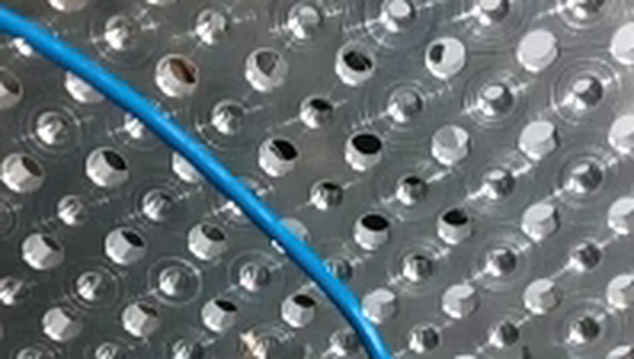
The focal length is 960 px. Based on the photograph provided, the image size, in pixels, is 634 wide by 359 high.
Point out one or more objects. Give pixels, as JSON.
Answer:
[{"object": "blue cable", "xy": [184, 139]}]

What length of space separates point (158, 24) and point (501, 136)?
7.9 cm

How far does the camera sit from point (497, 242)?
0.749 feet

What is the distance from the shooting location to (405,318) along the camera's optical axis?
237mm

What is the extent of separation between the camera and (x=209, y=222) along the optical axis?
9.20 inches

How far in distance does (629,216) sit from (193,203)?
103 millimetres

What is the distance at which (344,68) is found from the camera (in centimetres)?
21.8

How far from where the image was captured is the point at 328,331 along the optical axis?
0.24 m

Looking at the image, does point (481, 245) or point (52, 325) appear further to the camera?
point (52, 325)

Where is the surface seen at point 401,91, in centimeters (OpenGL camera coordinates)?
(1.9, 2.0, -21.8)

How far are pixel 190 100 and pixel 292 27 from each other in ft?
0.10

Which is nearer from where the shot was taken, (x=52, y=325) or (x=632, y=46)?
(x=632, y=46)

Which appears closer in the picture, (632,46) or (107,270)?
(632,46)

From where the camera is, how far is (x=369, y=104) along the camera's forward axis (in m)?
0.22

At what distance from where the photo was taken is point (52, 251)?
241mm

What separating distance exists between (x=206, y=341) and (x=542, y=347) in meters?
0.09

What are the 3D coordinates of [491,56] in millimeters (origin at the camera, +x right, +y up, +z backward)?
(38, 27, -213)

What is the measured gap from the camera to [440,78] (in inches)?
8.50
